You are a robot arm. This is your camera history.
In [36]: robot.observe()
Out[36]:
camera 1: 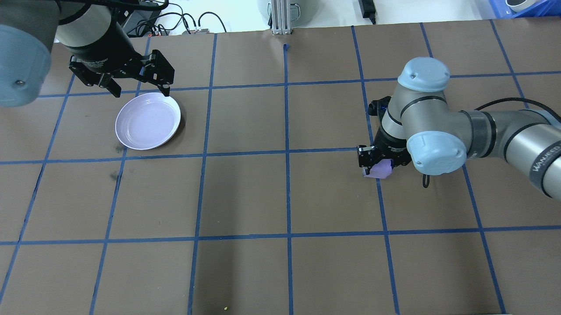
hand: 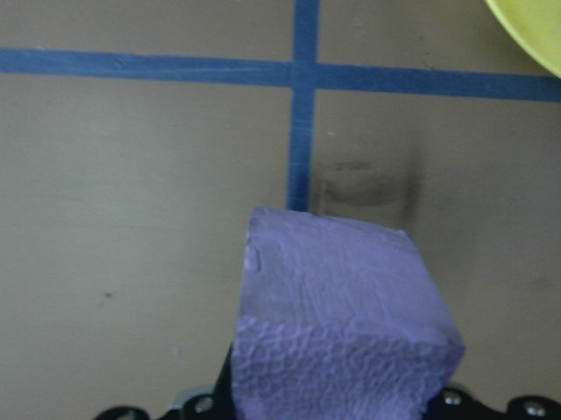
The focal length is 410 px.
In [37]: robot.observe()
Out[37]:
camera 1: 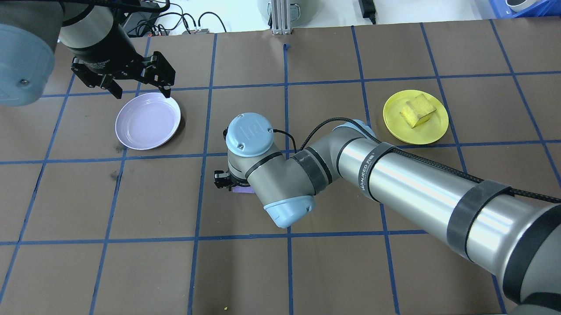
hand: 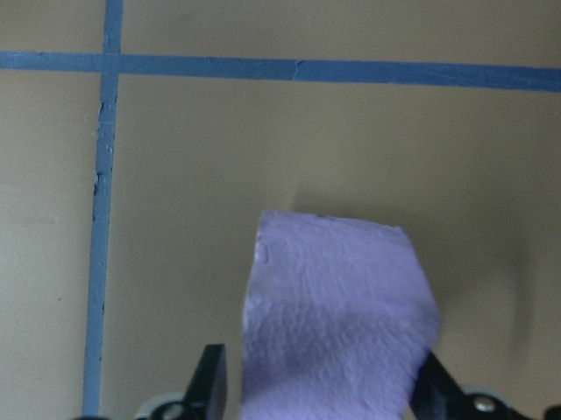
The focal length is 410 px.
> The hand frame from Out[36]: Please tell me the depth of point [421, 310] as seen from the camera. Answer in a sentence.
The image puts point [421, 310] at a depth of 114 millimetres.
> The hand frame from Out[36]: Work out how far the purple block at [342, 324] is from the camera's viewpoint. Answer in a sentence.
The purple block at [342, 324] lies at roughly 108 millimetres from the camera.
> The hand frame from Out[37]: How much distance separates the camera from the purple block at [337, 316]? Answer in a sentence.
The depth of the purple block at [337, 316] is 126 millimetres.
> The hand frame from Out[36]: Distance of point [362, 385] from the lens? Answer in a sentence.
Judging by eye, point [362, 385] is 113 millimetres from the camera.
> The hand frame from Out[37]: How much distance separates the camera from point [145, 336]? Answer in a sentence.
Point [145, 336] sits 213 millimetres from the camera.
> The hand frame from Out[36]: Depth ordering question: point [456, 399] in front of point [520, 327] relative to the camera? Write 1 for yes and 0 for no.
1
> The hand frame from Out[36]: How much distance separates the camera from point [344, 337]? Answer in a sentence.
Seen from the camera, point [344, 337] lies at a depth of 107 millimetres.
